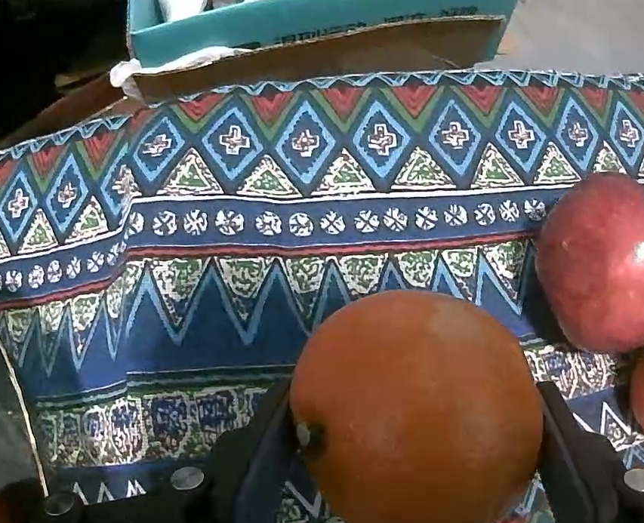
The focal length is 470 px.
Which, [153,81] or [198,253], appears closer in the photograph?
[198,253]

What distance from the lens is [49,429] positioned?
180mm

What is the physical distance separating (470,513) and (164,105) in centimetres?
22.1

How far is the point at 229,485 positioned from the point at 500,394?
0.056 m

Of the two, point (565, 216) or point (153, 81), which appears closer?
point (565, 216)

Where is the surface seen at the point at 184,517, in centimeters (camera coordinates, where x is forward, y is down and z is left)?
(6.6, 4.1, 2.5)

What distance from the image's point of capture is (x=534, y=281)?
19.9 centimetres

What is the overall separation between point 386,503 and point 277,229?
0.437 feet

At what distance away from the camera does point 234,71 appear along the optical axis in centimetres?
36.0

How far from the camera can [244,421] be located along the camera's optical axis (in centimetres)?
15.9

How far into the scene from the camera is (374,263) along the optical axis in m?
0.197

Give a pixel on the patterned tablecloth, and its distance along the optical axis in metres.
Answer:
(278, 227), 0.199 metres

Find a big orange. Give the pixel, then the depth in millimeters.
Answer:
[418, 419], 83 millimeters

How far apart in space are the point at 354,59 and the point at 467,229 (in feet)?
0.811

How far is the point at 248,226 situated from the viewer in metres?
0.194

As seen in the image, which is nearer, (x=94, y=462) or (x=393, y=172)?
(x=94, y=462)

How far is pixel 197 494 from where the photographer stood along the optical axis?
0.235ft

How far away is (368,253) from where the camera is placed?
198 millimetres

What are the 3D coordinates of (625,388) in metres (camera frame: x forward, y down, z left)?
(0.176, 0.060, -0.139)
